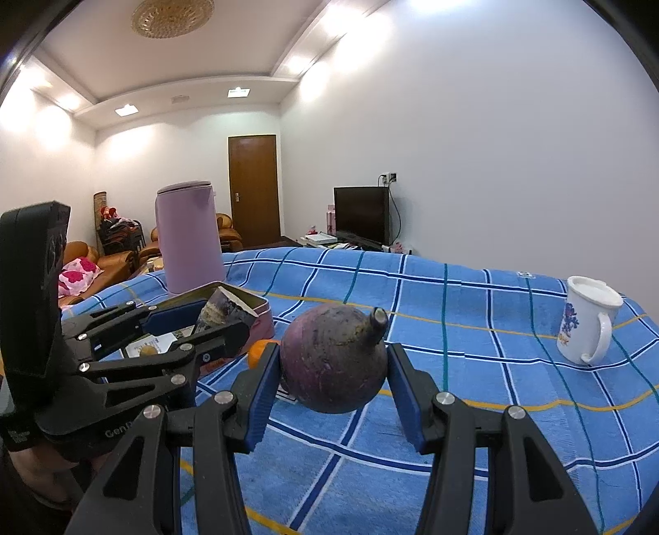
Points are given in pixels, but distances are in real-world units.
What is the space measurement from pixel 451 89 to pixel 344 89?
53.69 inches

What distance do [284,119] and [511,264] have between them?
4.175 metres

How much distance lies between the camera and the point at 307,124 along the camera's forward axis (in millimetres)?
2915

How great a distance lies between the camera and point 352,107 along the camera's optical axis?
6.622 ft

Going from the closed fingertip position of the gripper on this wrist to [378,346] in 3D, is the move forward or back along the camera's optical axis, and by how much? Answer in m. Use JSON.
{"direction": "back", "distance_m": 0.028}

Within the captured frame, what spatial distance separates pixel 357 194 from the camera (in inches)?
79.82

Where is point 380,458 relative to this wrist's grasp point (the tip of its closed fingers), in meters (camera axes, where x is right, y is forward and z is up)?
(0.035, 0.025, -0.095)

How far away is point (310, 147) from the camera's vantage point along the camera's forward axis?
2.971 metres

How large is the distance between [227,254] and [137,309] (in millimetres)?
496

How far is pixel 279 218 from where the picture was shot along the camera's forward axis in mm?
4489

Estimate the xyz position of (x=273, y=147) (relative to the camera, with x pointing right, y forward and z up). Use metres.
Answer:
(-1.076, 4.020, 2.469)

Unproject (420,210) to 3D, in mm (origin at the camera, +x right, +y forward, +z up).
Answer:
(605, 1630, 511)

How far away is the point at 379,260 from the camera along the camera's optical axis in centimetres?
44.7

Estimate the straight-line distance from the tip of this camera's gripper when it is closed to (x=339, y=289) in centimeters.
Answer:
29.9

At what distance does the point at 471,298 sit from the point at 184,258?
1.682 ft

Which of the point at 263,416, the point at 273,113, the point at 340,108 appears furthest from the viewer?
the point at 273,113

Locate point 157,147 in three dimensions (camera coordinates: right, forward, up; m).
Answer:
(-2.990, 3.058, 2.329)

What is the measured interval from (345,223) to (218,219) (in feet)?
7.595

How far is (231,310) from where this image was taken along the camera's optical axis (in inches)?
6.11

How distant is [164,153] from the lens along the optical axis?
3.162 meters

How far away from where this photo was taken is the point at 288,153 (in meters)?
3.677

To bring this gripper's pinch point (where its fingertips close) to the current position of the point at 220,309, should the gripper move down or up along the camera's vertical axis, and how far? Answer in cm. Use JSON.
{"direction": "up", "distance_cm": 2.0}

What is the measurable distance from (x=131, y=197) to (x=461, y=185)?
463.8cm

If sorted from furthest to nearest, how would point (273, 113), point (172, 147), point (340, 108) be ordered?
point (273, 113) > point (172, 147) > point (340, 108)

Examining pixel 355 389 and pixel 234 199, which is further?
pixel 234 199

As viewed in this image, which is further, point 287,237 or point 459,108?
point 287,237

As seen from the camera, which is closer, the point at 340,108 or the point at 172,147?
the point at 340,108
